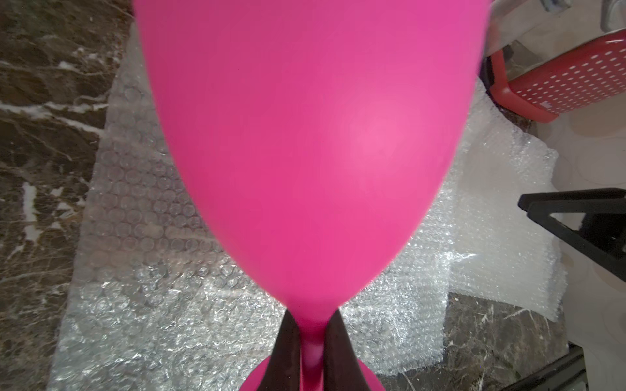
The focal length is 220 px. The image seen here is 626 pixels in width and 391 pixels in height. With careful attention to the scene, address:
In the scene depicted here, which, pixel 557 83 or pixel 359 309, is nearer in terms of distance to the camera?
pixel 359 309

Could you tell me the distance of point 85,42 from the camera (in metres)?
0.18

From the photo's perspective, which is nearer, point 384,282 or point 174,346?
point 174,346

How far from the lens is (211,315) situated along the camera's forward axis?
0.19 meters

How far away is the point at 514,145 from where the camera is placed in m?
0.41

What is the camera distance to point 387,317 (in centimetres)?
27.7

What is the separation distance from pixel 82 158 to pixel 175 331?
0.15 meters

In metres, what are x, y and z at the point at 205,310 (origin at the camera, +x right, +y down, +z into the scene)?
(-0.092, 0.094, 0.192)

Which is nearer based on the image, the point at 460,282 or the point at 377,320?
the point at 377,320

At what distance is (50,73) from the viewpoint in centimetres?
16.7

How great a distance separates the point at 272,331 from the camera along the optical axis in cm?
21.4

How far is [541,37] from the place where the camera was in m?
0.41

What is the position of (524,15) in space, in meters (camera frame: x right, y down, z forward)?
(0.302, -0.237, 0.308)

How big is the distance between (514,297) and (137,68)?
0.62 meters

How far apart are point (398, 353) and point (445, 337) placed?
0.309 ft

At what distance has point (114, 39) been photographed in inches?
7.43

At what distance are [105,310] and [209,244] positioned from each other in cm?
8.1
